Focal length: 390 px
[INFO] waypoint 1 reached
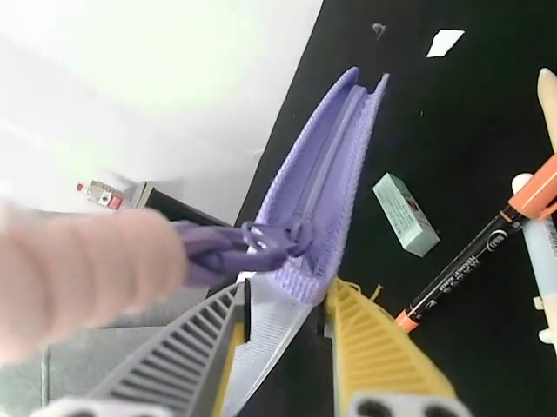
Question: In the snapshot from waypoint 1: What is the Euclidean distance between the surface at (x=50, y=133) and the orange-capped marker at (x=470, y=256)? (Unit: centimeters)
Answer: 111.0

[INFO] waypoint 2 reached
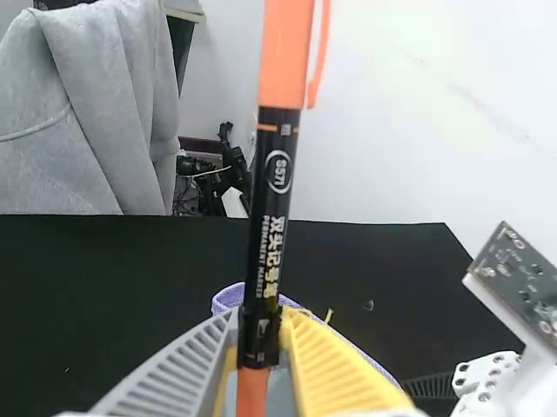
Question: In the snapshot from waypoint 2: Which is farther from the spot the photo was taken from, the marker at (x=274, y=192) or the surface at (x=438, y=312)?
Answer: surface at (x=438, y=312)

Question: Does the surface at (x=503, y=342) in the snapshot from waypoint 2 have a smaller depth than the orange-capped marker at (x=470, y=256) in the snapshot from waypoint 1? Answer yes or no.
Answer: no

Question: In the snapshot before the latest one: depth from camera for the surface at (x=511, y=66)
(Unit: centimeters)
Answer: 24.3

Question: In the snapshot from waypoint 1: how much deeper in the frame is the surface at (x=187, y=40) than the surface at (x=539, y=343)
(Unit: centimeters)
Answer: 69.0

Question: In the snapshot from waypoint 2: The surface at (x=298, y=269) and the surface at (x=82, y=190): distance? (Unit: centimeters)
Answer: 30.5

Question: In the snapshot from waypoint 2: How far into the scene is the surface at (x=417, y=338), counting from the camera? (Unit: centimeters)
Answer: 53.6

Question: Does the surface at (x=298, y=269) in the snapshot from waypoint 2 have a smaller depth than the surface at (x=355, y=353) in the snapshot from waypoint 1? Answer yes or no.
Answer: no

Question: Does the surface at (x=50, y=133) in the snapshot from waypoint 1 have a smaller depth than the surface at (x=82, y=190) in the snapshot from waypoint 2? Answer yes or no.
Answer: no

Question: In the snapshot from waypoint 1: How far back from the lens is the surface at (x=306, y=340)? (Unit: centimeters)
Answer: 30.4

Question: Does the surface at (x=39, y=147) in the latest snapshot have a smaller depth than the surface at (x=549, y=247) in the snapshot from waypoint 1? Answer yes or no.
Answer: no

